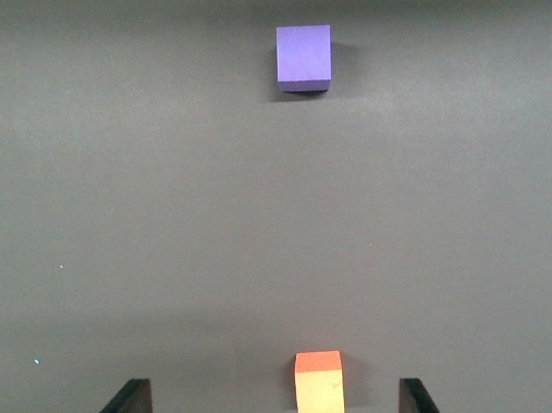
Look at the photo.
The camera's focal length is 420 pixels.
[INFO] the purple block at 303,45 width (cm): 6
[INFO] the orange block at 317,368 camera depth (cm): 54
